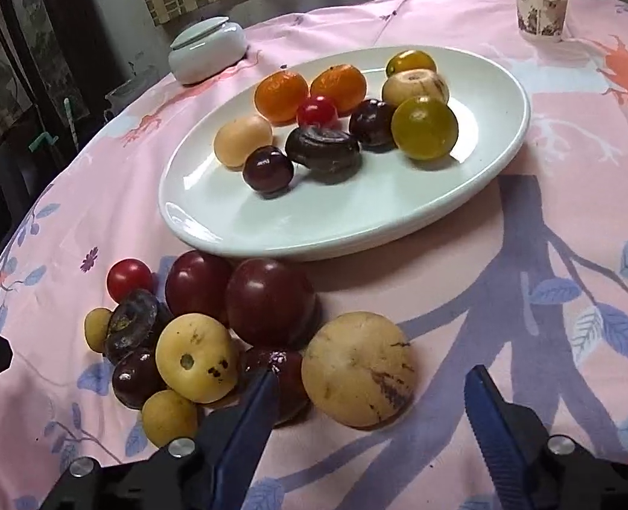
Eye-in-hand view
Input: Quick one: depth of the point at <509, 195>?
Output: Approximately 0.179 m.
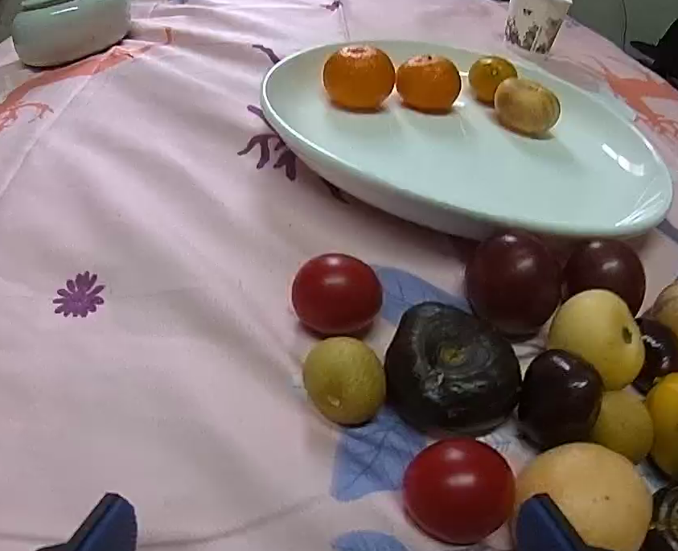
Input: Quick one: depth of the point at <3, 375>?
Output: Approximately 0.160 m.
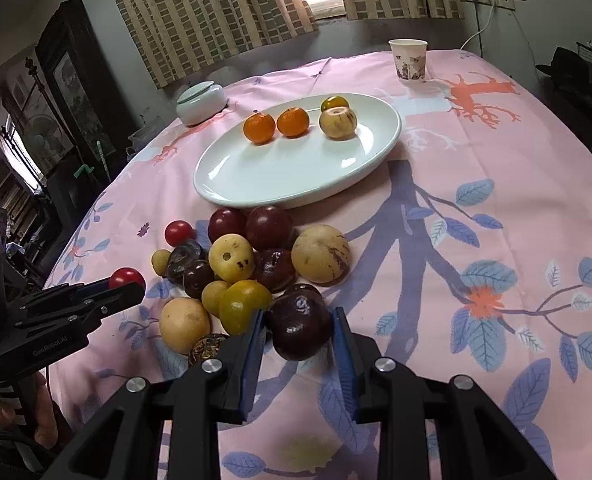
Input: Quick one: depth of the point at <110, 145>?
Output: Approximately 1.358 m.
